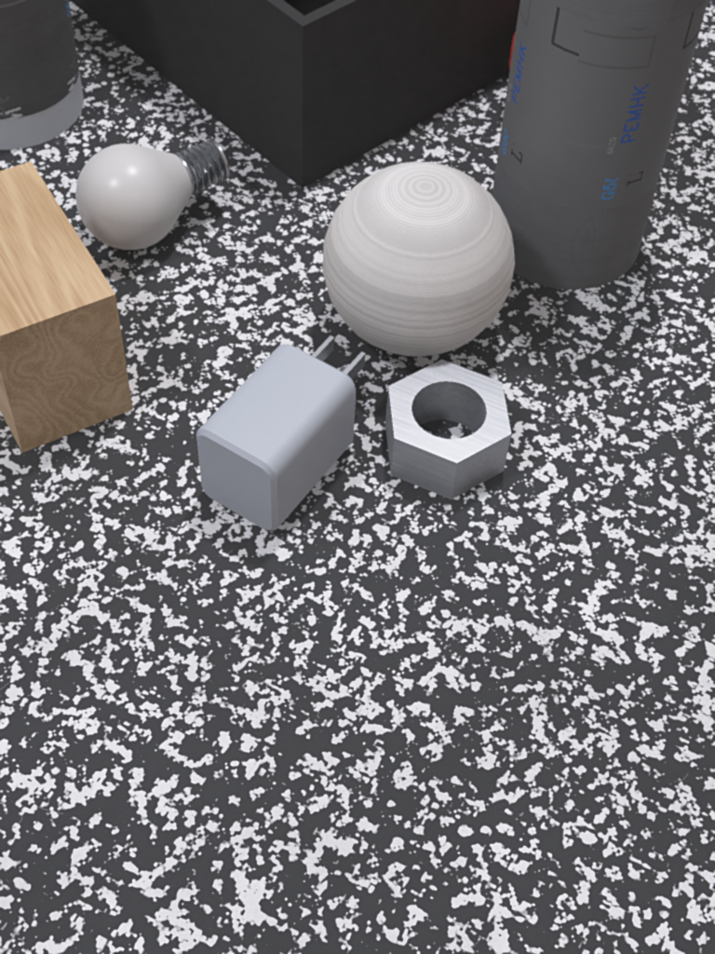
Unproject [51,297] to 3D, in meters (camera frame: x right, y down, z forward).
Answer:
(-0.096, -0.056, 0.422)

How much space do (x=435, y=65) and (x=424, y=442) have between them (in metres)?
0.191

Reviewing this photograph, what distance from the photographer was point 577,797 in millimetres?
388

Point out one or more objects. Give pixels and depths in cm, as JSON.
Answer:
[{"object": "ball", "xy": [418, 259], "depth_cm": 43.7}, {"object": "bulb", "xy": [143, 190], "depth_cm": 48.8}]

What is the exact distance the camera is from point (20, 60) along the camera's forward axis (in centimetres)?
51.8

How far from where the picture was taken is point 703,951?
363 mm

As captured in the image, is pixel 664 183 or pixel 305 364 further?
pixel 664 183

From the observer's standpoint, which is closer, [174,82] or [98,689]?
[98,689]

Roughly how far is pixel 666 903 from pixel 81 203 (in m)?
0.311

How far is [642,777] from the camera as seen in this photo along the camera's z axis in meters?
0.393

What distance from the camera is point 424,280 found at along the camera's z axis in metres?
0.439

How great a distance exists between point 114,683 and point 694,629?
18.0cm

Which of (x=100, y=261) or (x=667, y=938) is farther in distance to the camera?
(x=100, y=261)

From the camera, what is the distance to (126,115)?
1.849 ft

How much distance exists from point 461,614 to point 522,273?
15.3 centimetres

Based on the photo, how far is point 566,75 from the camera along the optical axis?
439mm

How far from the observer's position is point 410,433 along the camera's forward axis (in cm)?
44.0

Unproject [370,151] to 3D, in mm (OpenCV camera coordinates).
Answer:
(5, -134, 555)
